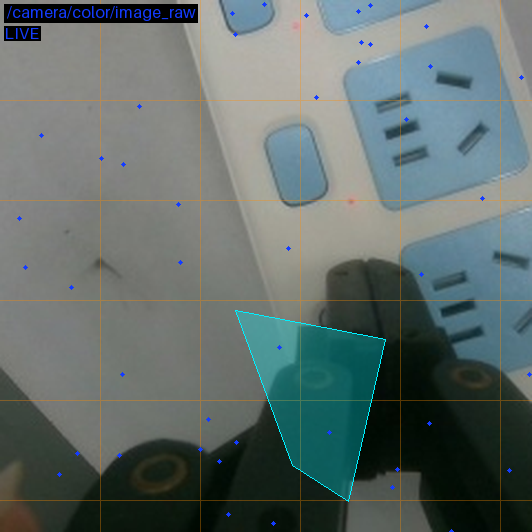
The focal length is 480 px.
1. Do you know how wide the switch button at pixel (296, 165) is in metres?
The switch button at pixel (296, 165) measures 0.011 m across.
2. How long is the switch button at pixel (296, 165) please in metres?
Judging from the image, the switch button at pixel (296, 165) is about 0.018 m long.
